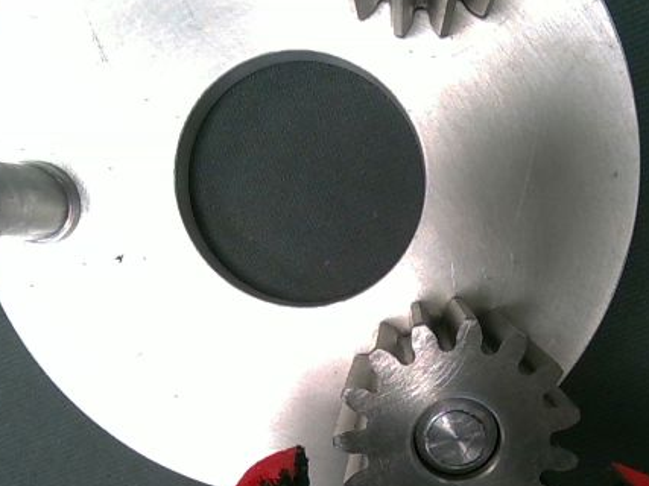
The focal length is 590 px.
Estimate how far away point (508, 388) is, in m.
0.10
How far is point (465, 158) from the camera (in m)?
0.12
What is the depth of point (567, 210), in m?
0.12
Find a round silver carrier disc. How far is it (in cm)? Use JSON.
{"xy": [543, 161], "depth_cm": 11.6}
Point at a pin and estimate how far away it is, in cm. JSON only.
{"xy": [455, 438], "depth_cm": 9.7}
